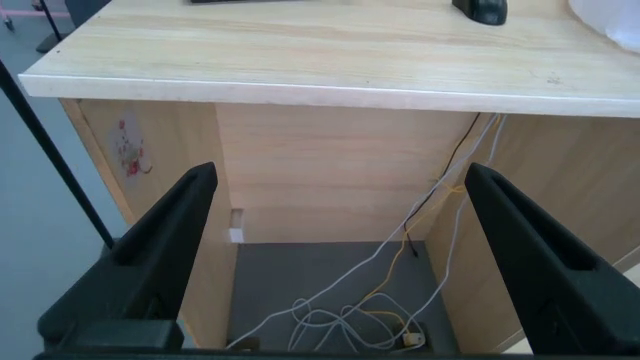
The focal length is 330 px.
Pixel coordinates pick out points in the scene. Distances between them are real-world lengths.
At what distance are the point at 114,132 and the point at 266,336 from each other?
846mm

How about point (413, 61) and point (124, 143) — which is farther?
point (124, 143)

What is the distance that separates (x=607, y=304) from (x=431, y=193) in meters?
1.067

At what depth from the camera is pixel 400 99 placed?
30.3 centimetres

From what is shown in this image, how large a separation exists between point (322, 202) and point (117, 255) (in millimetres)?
1017

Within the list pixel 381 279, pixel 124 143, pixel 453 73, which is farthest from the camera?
pixel 381 279

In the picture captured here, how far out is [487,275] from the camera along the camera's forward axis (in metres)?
0.917

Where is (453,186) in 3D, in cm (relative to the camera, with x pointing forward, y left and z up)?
(106.8, -44.7, 0.1)

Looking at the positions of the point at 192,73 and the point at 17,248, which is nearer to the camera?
the point at 192,73

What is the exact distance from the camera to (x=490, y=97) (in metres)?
0.306

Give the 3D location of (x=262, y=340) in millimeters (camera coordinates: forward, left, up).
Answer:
(1021, 166, -476)

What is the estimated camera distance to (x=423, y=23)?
1.306 feet

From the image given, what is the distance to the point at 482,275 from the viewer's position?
94.2cm

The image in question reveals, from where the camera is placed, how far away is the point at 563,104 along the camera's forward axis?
0.319 m

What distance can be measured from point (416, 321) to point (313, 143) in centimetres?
68.9

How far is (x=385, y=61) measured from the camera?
32.6cm

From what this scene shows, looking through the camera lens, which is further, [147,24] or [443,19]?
[443,19]

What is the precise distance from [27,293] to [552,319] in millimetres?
1553

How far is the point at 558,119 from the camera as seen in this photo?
0.683m

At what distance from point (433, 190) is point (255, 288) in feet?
2.227

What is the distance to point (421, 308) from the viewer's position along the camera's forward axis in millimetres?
1122

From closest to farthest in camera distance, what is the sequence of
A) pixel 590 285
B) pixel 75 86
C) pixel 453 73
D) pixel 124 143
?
pixel 590 285 < pixel 75 86 < pixel 453 73 < pixel 124 143

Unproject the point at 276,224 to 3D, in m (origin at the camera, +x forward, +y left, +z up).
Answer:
(1.171, 0.141, -0.134)
